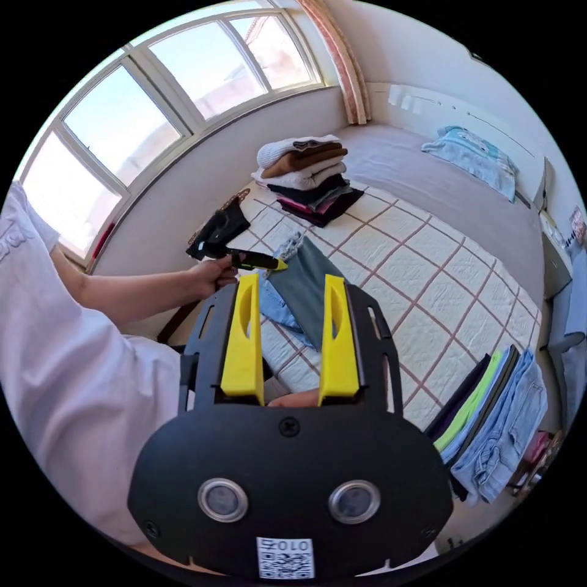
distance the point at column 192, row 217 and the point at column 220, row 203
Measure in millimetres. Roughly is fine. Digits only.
307

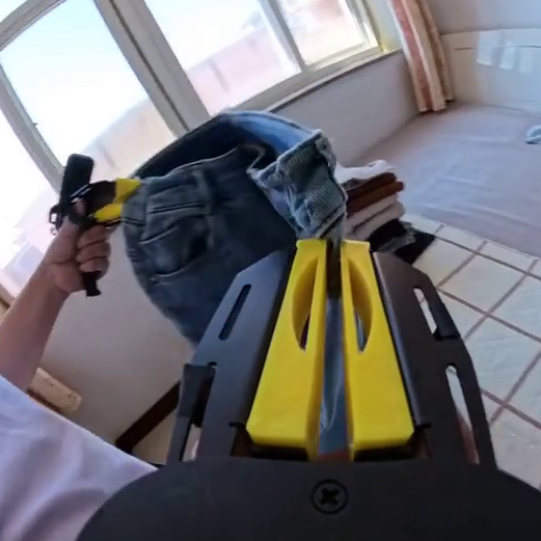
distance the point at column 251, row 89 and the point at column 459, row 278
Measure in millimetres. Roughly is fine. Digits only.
1926

